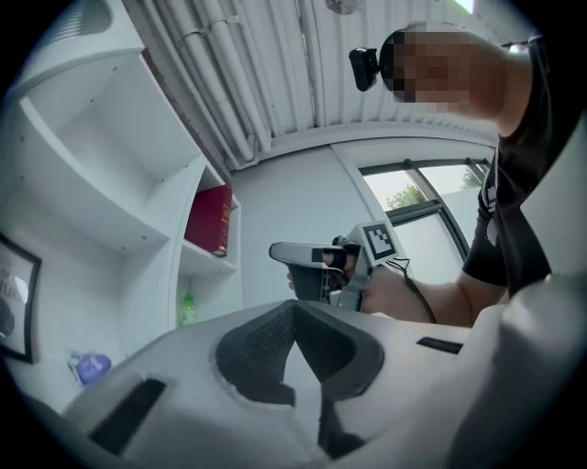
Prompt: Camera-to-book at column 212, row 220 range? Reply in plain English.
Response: 0.409 m.

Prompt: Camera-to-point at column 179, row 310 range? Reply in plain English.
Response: 0.378 m.

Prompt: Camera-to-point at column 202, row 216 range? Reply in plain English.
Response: 0.421 m.

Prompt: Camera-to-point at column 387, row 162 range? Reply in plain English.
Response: 1.413 m.

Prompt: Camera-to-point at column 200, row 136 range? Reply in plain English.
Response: 0.820 m.

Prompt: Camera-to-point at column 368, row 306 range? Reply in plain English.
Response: 0.176 m.

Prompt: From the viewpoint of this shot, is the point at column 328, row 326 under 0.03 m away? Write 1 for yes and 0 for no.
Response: 0

